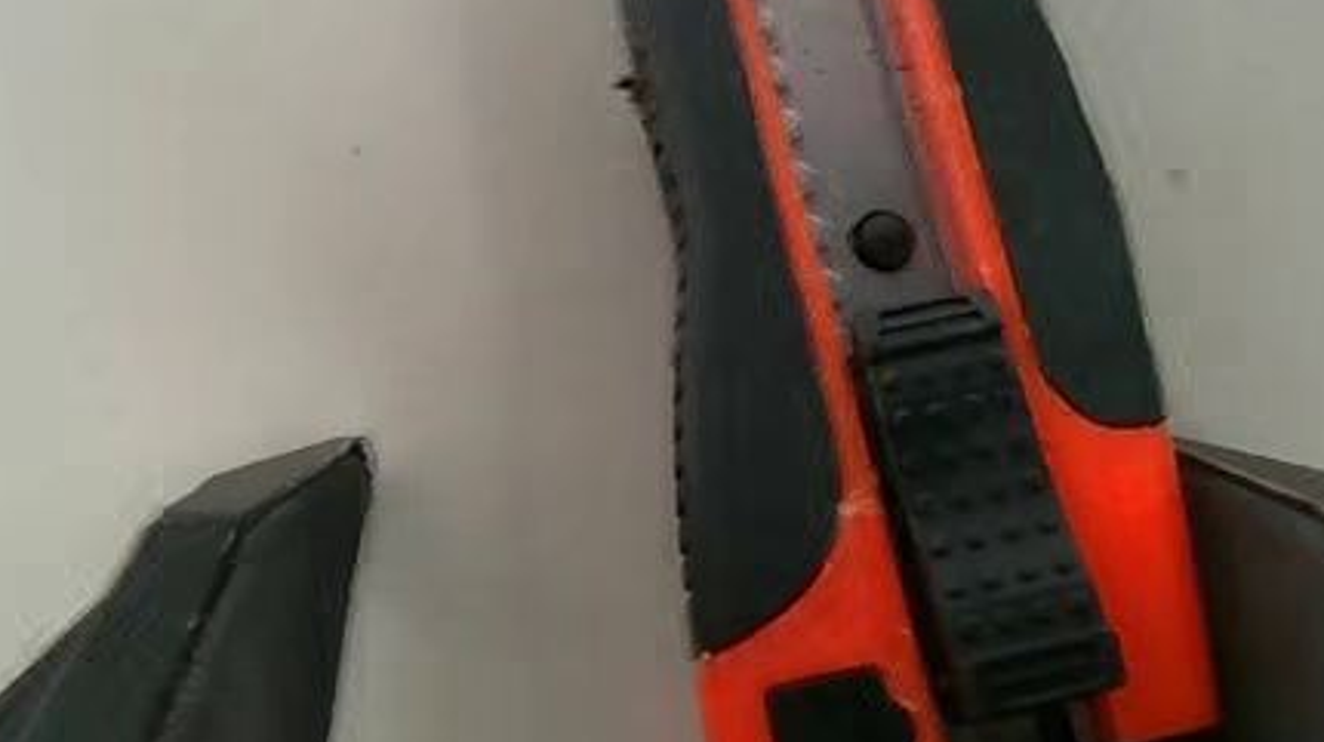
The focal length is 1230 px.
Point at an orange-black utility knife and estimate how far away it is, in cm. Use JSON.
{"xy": [952, 678], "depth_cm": 8.1}
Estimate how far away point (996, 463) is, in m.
0.08
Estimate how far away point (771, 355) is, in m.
0.09
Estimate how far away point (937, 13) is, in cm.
9.2
